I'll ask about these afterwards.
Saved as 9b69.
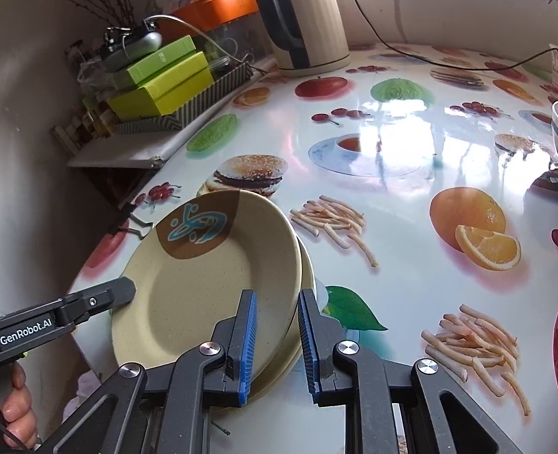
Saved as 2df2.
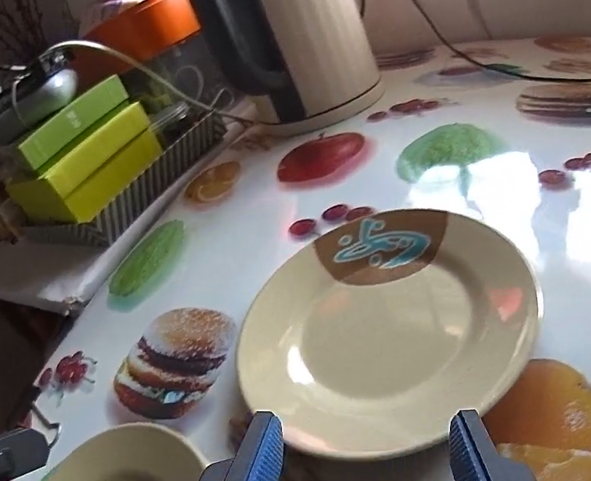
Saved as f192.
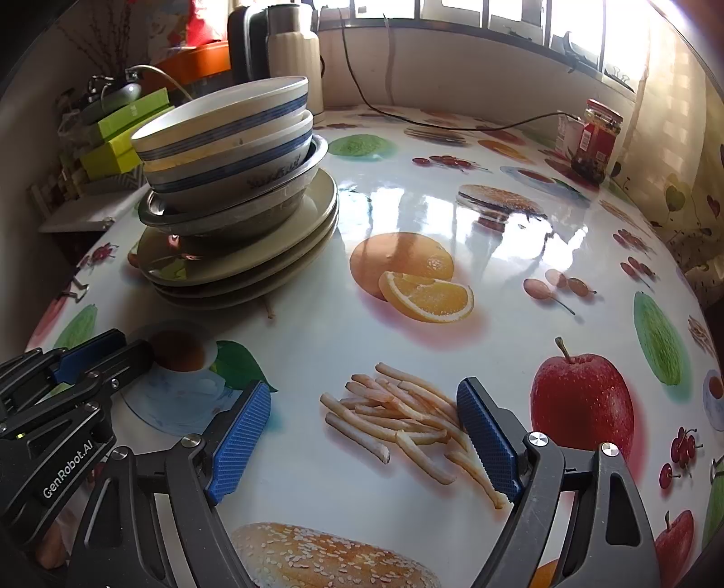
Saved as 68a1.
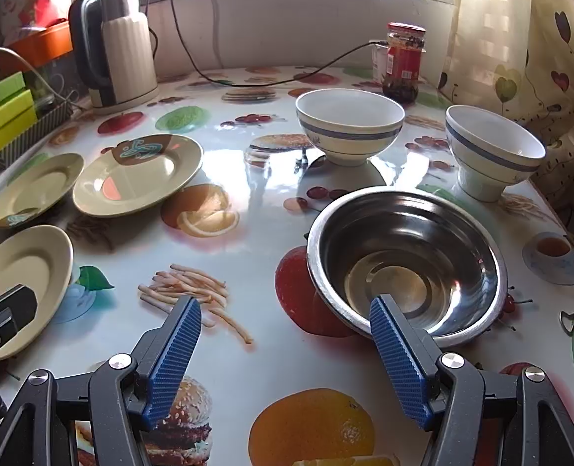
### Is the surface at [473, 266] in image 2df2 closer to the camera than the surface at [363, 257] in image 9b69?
no

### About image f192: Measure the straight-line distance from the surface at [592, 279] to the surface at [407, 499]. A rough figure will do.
205 mm

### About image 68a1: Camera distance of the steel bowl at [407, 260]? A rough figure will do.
211 mm

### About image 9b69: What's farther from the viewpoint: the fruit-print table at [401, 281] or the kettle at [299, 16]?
the kettle

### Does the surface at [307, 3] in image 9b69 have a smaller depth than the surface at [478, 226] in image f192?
no

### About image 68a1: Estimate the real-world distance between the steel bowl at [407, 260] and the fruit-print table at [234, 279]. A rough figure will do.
125 mm

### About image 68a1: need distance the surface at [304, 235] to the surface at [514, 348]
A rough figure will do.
182 mm

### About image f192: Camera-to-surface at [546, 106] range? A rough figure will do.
384 mm

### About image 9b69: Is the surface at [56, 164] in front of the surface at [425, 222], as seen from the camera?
no

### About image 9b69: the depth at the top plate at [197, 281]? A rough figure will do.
162 mm

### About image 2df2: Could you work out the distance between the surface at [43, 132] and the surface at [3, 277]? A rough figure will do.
300 mm

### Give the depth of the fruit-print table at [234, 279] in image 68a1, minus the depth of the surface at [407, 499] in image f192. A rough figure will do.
118 mm

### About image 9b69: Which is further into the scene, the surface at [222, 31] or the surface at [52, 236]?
the surface at [52, 236]

